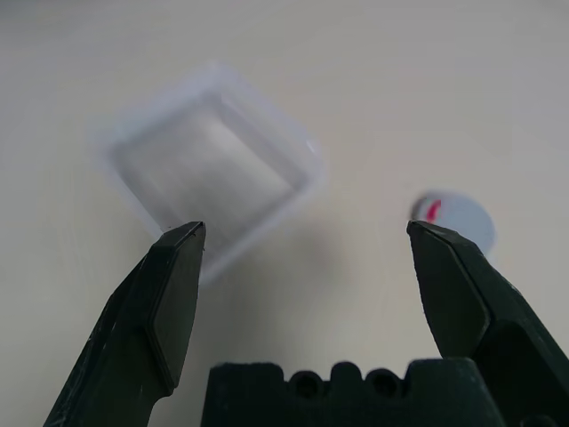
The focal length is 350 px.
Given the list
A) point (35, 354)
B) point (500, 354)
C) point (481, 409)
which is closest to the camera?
point (481, 409)

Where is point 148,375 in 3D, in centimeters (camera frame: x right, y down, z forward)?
(-3.0, 3.8, 8.1)

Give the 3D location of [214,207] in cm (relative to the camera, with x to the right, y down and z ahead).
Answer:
(-3.7, -0.3, 20.4)

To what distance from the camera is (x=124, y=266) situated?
189 millimetres

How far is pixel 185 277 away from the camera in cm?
10.2

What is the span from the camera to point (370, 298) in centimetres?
18.5

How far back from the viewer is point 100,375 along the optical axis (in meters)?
0.065

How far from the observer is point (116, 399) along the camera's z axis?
69 millimetres

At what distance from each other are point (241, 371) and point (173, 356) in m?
0.033

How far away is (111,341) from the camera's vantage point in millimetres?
72

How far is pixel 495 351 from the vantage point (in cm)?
7.6

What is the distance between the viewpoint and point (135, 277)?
0.088 meters

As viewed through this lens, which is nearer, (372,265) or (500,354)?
(500,354)

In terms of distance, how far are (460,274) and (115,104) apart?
22.8 centimetres

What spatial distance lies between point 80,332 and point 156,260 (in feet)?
0.382

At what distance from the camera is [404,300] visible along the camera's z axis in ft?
0.606

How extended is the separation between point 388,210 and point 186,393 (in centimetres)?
14.4

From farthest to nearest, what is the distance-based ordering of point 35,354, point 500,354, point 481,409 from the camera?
1. point 35,354
2. point 500,354
3. point 481,409

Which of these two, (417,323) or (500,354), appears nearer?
(500,354)

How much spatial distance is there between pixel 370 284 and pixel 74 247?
16.2 cm

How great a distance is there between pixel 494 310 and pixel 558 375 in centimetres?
1.5

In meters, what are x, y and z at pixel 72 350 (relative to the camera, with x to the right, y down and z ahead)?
(-0.101, 0.068, 0.172)

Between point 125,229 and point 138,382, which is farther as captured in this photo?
point 125,229
